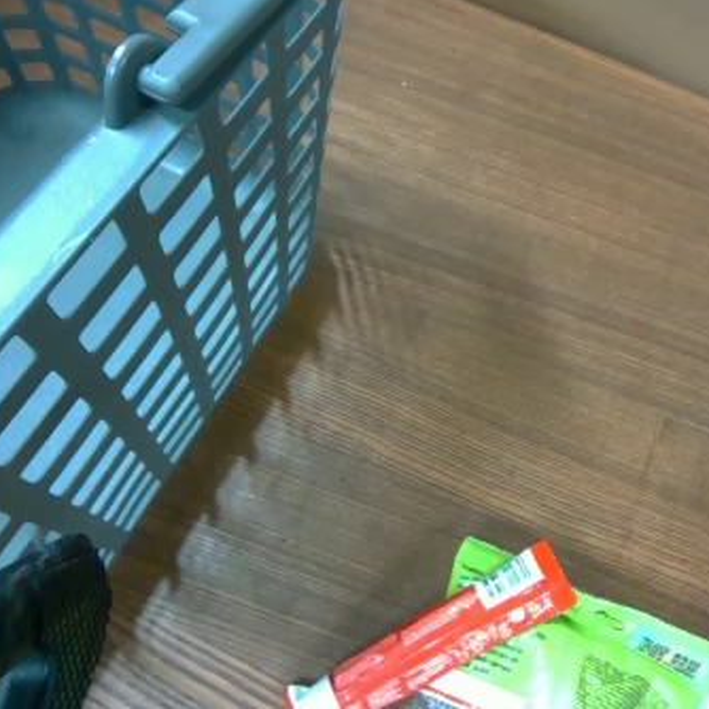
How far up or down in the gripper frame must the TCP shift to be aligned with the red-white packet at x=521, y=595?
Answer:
19.4 cm down
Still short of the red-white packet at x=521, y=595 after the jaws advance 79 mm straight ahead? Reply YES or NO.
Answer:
YES
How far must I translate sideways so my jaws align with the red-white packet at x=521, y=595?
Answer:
3.3 cm right
